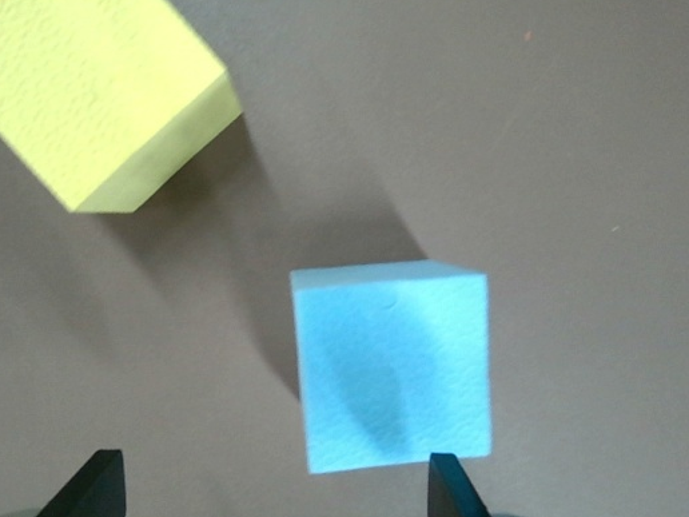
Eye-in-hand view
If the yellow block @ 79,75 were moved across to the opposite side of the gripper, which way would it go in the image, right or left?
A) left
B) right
B
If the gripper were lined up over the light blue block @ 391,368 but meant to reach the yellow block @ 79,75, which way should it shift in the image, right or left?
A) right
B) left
B
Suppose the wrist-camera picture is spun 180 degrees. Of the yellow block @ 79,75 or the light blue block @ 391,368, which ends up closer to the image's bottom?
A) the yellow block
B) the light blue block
A
